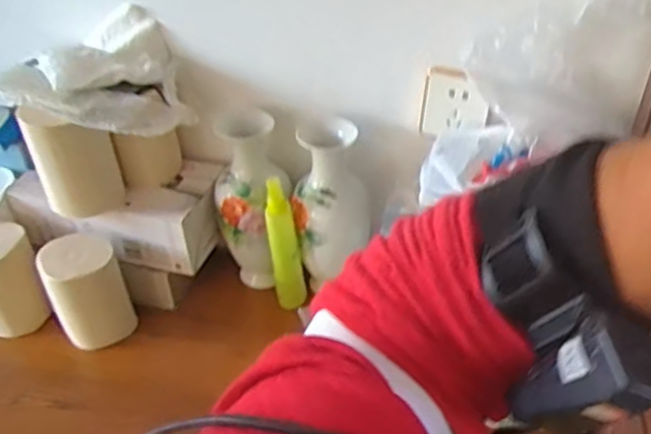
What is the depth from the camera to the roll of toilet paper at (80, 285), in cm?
83.5
